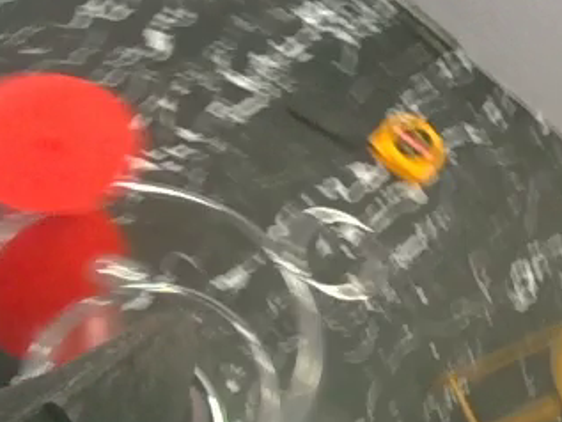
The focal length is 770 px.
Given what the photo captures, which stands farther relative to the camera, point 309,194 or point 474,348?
point 309,194

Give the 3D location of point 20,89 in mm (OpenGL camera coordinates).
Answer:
(-113, 54, -368)

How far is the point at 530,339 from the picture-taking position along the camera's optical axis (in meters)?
0.629

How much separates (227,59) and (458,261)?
0.914 ft

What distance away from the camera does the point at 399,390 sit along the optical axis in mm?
587

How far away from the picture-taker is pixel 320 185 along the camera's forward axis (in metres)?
0.670

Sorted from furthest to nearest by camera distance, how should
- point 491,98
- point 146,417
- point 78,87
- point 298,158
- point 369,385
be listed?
point 491,98 > point 298,158 > point 369,385 > point 78,87 > point 146,417

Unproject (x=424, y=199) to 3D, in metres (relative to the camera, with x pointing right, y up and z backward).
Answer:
(0.130, 0.010, -0.683)

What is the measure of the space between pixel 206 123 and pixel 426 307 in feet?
0.804

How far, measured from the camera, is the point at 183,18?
0.737 m

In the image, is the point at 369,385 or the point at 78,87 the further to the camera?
the point at 369,385

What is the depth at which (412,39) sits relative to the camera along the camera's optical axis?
2.562 ft

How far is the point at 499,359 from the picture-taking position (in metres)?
0.615

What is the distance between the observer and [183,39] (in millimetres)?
724

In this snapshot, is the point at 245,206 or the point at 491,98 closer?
the point at 245,206

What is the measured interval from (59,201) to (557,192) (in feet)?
1.697

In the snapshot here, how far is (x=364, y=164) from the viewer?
69.0 cm

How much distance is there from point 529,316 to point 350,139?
225 millimetres

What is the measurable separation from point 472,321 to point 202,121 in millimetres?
286

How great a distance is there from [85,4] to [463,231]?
392mm

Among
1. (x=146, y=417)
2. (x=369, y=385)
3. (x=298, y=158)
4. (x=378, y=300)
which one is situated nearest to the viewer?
(x=146, y=417)

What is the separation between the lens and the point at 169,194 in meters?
0.640

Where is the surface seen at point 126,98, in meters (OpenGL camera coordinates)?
(-0.126, 0.094, -0.681)
